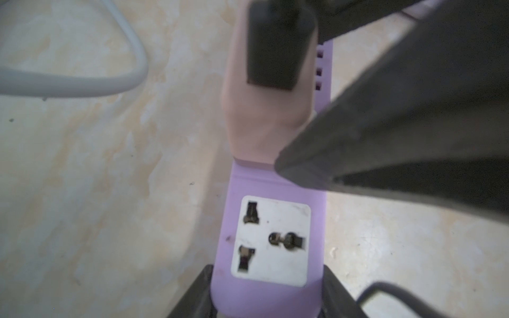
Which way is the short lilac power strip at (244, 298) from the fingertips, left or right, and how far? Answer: left: 0.5 cm
